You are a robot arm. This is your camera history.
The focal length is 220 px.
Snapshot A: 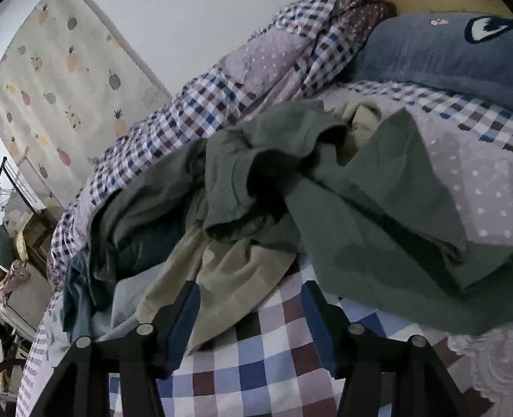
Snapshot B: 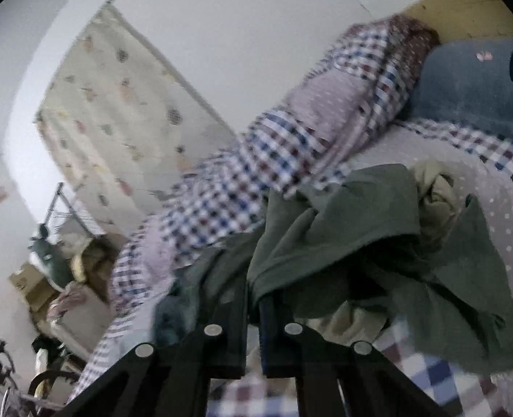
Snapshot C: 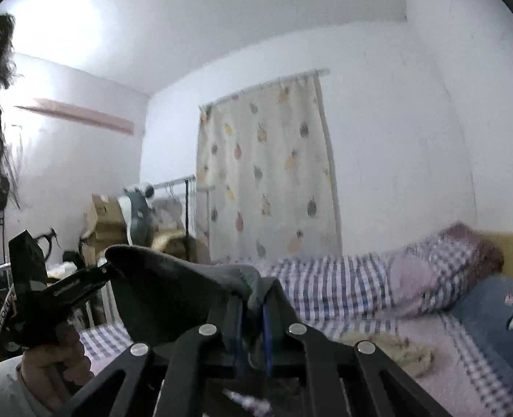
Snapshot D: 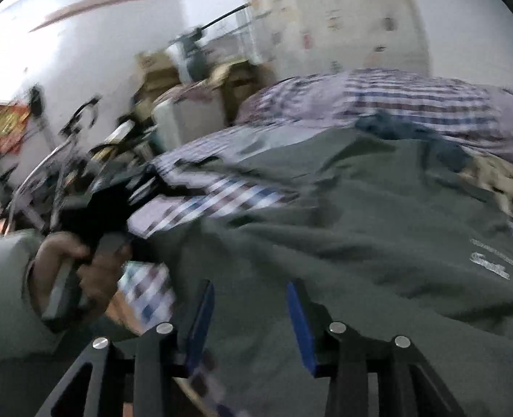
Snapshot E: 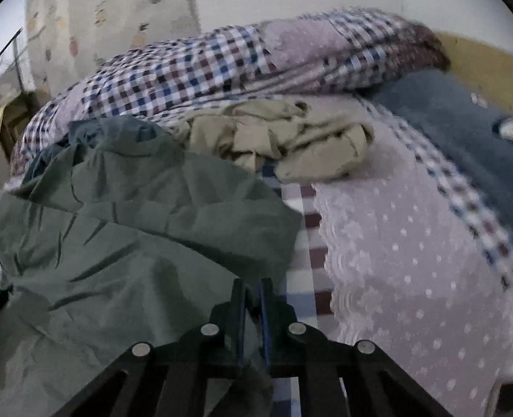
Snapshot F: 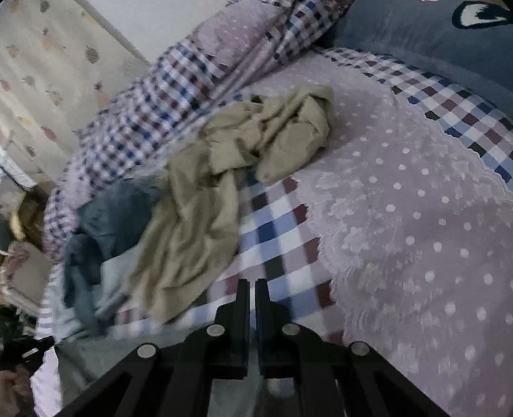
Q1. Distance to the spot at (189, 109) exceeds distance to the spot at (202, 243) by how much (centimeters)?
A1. Approx. 32.9 centimeters

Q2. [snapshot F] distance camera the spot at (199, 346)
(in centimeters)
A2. Approx. 6.3 centimeters

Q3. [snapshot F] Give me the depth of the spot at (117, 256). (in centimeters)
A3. Approx. 30.7 centimeters

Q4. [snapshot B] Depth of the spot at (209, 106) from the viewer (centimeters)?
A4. Approx. 106.6 centimeters

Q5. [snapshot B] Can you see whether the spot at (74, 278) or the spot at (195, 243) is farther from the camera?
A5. The spot at (74, 278)

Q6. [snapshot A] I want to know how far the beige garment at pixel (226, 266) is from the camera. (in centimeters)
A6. Approx. 21.2 centimeters

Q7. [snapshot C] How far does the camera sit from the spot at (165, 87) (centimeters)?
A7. Approx. 250.5 centimeters

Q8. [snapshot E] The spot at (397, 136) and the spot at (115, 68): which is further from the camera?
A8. The spot at (115, 68)

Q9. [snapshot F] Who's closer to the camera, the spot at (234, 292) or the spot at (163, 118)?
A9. The spot at (234, 292)

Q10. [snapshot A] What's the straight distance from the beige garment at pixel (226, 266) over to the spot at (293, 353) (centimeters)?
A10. Approx. 10.4 centimeters

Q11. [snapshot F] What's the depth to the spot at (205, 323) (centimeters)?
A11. Approx. 22.4 centimeters

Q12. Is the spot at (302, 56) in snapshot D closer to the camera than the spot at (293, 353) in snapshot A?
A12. No

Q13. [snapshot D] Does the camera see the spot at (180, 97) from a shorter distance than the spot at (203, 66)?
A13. Yes

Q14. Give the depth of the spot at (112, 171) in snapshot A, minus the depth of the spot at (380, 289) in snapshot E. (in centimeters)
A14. 49.4 centimeters

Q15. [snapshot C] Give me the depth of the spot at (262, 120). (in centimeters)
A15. Approx. 179.3 centimeters

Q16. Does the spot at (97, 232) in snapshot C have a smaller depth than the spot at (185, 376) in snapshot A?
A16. No

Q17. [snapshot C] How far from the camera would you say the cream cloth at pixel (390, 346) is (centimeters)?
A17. Approx. 55.2 centimeters

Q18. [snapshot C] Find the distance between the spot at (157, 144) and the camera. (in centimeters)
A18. Approx. 237.9 centimeters

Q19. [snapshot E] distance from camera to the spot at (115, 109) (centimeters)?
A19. Approx. 58.9 centimeters

